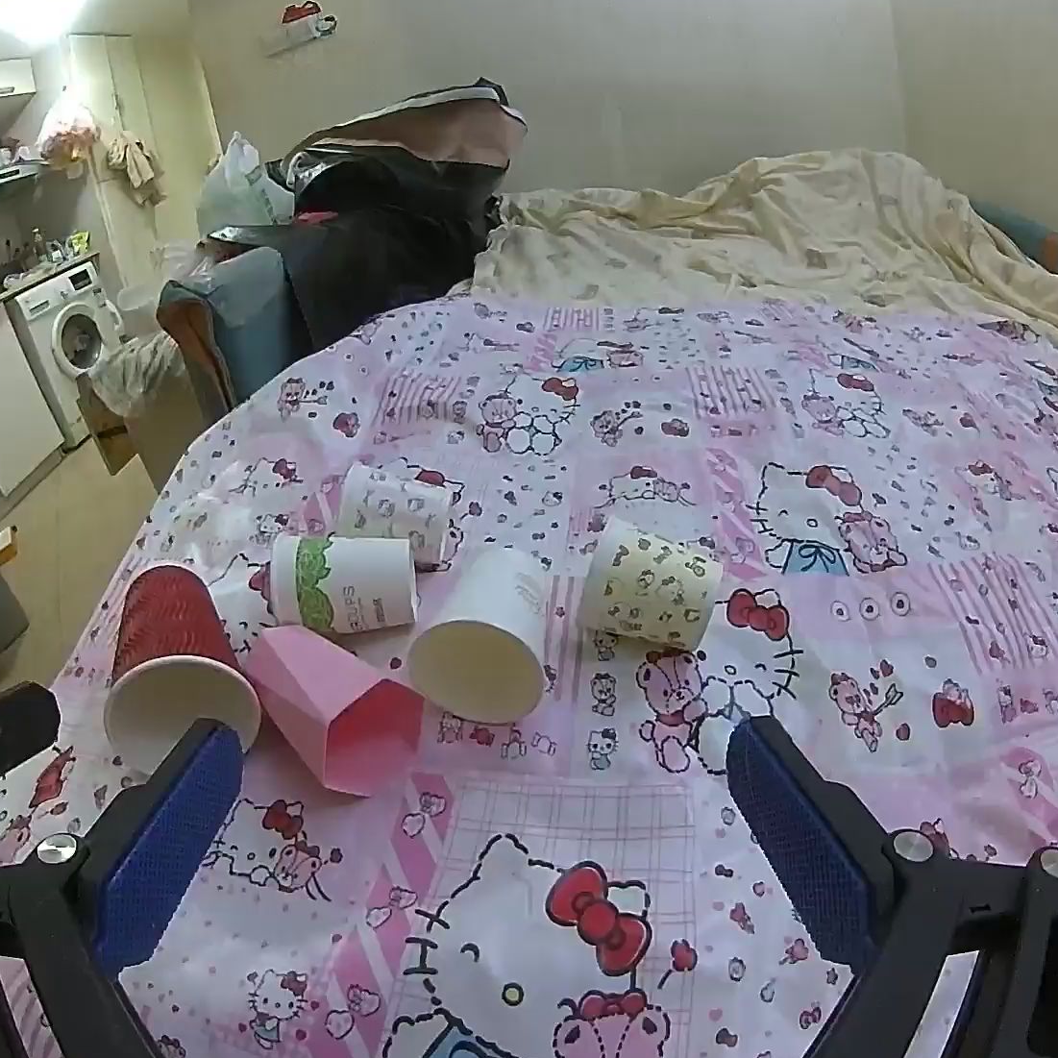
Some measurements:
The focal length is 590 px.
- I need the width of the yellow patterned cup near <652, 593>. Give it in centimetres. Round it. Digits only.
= 7
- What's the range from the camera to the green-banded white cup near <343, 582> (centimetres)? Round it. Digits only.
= 34
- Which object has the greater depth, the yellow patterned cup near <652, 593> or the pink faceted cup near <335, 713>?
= yellow patterned cup
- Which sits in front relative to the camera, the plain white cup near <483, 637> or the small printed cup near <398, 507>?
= plain white cup
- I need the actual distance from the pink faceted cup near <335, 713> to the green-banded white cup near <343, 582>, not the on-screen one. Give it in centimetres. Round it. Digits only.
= 10
